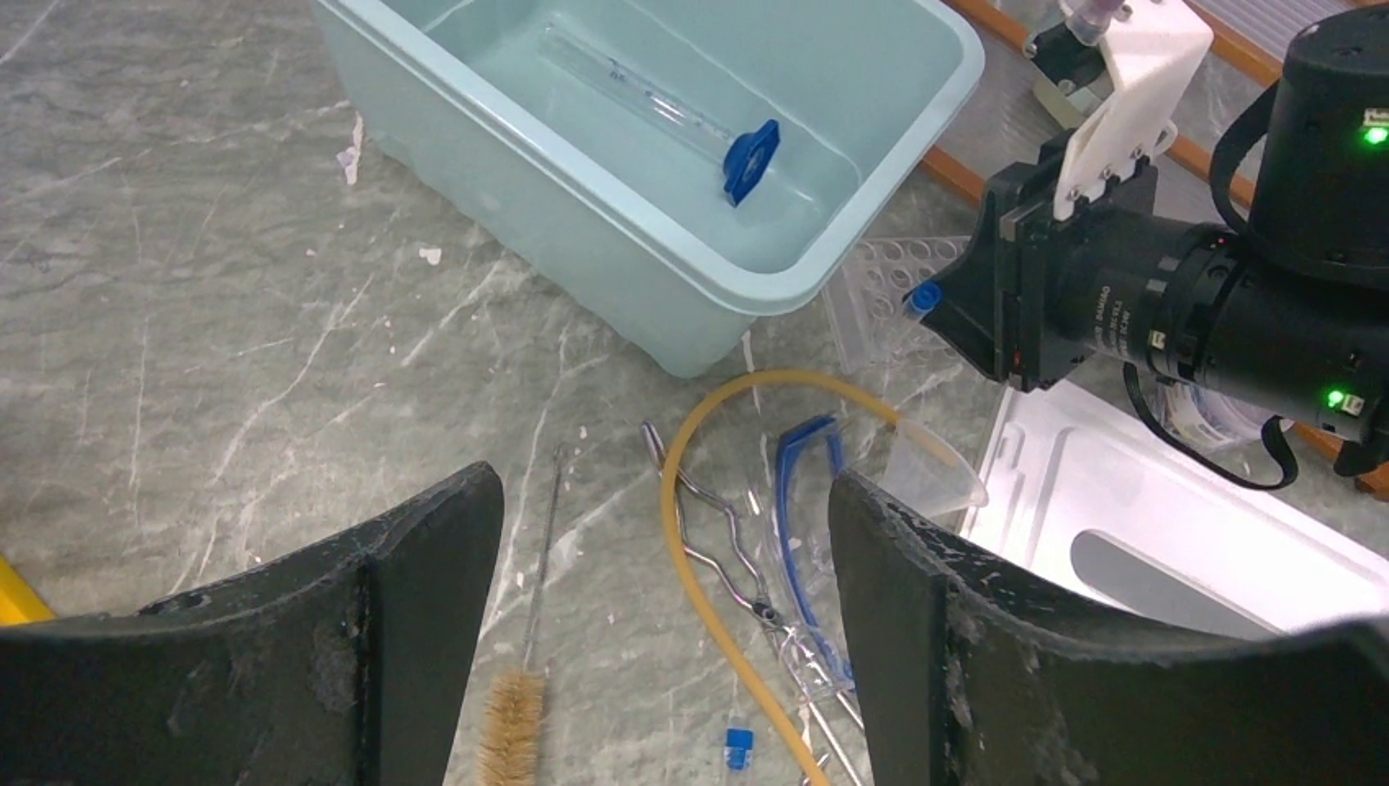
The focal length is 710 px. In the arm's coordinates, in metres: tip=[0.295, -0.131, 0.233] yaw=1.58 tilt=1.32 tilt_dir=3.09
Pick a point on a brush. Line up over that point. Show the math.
Brush: at (518, 719)
Where the gripper would land: (577, 615)
Offset right in the picture ~ -0.023 m
Offset up in the picture ~ -0.047 m
Picture right, in the arm's axes = (cos(yaw), sin(yaw)) = (cos(1.58), sin(1.58)) = (-0.009, 1.000)
Picture up, in the arm's axes = (-sin(yaw), cos(yaw)) = (-1.000, -0.009)
Move = offset right * picture right + offset up * picture up = -0.023 * (-0.009, 1.000) + (-0.047) * (-1.000, -0.009) = (0.047, -0.023) m
Target = tip + move = (0.295, -0.131) + (0.047, -0.023) = (0.342, -0.154) m
Length of the move = sqrt(0.047**2 + (-0.023)**2) = 0.052 m
Already lined up (within 0.02 m)? 0.052 >= 0.02, so no
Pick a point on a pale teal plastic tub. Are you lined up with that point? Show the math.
Pale teal plastic tub: at (590, 192)
Where the gripper would land: (577, 615)
Offset right in the picture ~ -0.018 m
Offset up in the picture ~ 0.135 m
Picture right, in the arm's axes = (cos(yaw), sin(yaw)) = (cos(1.58), sin(1.58)) = (-0.009, 1.000)
Picture up, in the arm's axes = (-sin(yaw), cos(yaw)) = (-1.000, -0.009)
Move = offset right * picture right + offset up * picture up = -0.018 * (-0.009, 1.000) + 0.135 * (-1.000, -0.009) = (-0.135, -0.019) m
Target = tip + move = (0.295, -0.131) + (-0.135, -0.019) = (0.160, -0.150) m
Length of the move = sqrt((-0.135)**2 + (-0.019)**2) = 0.136 m
Lined up (within 0.02 m)? 0.136 >= 0.02, so no
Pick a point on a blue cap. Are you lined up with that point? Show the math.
Blue cap: at (754, 146)
Where the gripper would land: (577, 615)
Offset right in the picture ~ 0.080 m
Offset up in the picture ~ 0.267 m
Picture right, in the arm's axes = (cos(yaw), sin(yaw)) = (cos(1.58), sin(1.58)) = (-0.009, 1.000)
Picture up, in the arm's axes = (-sin(yaw), cos(yaw)) = (-1.000, -0.009)
Move = offset right * picture right + offset up * picture up = 0.080 * (-0.009, 1.000) + 0.267 * (-1.000, -0.009) = (-0.268, 0.078) m
Target = tip + move = (0.295, -0.131) + (-0.268, 0.078) = (0.027, -0.053) m
Length of the move = sqrt((-0.268)**2 + 0.078**2) = 0.279 m
Lined up (within 0.02 m)? 0.279 >= 0.02, so no
